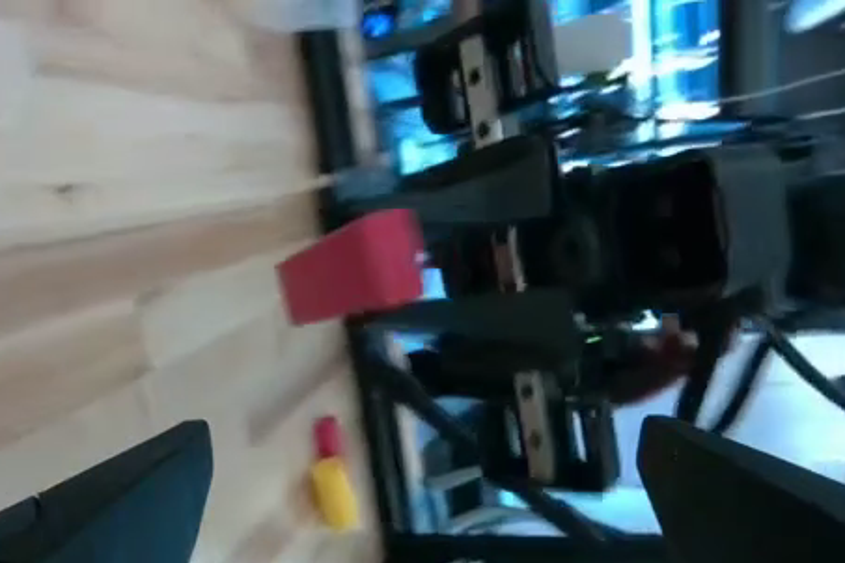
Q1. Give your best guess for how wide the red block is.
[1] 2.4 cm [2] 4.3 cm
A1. [1]

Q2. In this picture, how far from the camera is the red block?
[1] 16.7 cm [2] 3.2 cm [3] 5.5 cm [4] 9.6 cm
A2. [1]

